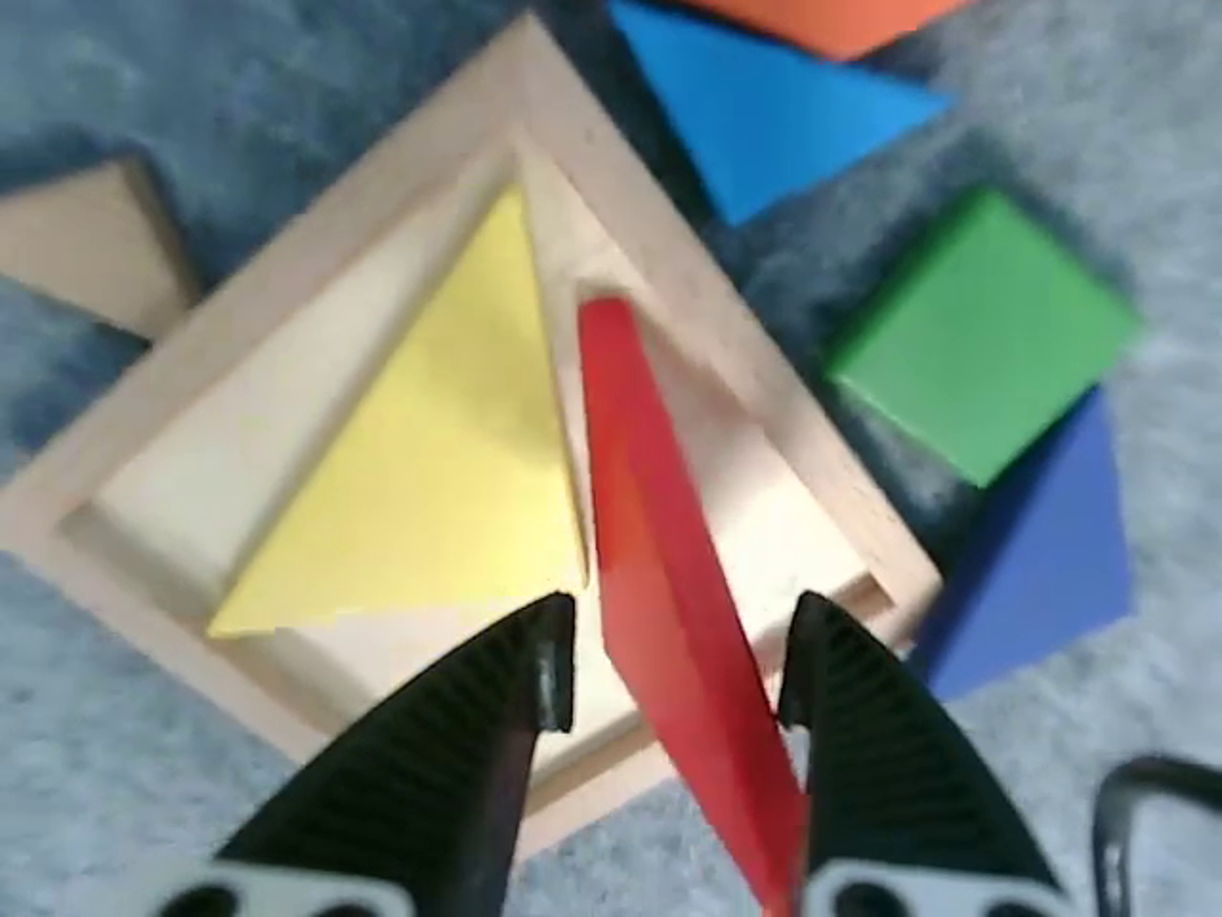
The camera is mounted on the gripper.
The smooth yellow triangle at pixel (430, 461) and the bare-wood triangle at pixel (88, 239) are 5.9 cm apart.
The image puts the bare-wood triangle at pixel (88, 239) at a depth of 12.7 cm.
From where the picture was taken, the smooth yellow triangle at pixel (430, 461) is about 14.2 cm away.
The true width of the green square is 3.5 cm.
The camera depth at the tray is 12.3 cm.
